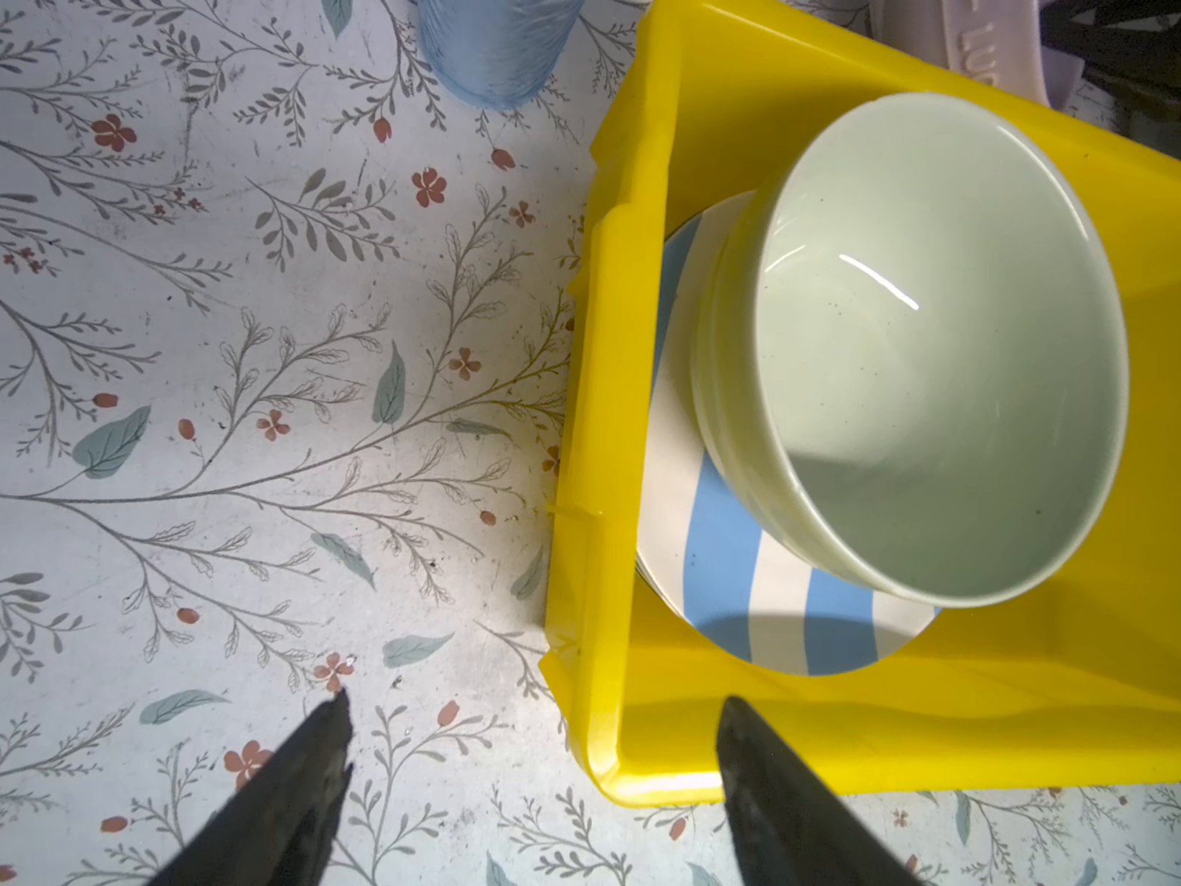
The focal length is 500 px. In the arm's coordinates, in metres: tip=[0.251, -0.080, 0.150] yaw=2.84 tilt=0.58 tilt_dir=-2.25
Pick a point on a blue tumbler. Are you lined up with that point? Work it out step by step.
Blue tumbler: at (491, 44)
Going straight down, the gripper lands at: (452, 585)
Error right in the image: about 0.010 m
Error up in the image: about 0.209 m
Image right, in the arm's axes = (cos(yaw), sin(yaw)) = (cos(2.84), sin(2.84)) = (-0.955, 0.297)
Image up, in the arm's axes = (-sin(yaw), cos(yaw)) = (-0.297, -0.955)
Move = error right * image right + error up * image up = 0.010 * (-0.955, 0.297) + 0.209 * (-0.297, -0.955) = (-0.072, -0.197) m
New position = tip + move = (0.251, -0.080) + (-0.072, -0.197) = (0.179, -0.277) m
Length of the move = sqrt((-0.072)^2 + (-0.197)^2) = 0.210 m
Lined up (within 0.02 m)? 0.210 >= 0.02, so no
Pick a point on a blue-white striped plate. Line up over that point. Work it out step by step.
Blue-white striped plate: at (776, 610)
Going straight down, the gripper lands at: (452, 585)
Error right in the image: about 0.134 m
Error up in the image: about -0.009 m
Image right, in the arm's axes = (cos(yaw), sin(yaw)) = (cos(2.84), sin(2.84)) = (-0.955, 0.297)
Image up, in the arm's axes = (-sin(yaw), cos(yaw)) = (-0.297, -0.955)
Move = error right * image right + error up * image up = 0.134 * (-0.955, 0.297) + (-0.009) * (-0.297, -0.955) = (-0.125, 0.048) m
New position = tip + move = (0.251, -0.080) + (-0.125, 0.048) = (0.126, -0.032) m
Length of the move = sqrt((-0.125)^2 + 0.048^2) = 0.134 m
Already lined up (within 0.02 m)? 0.134 >= 0.02, so no
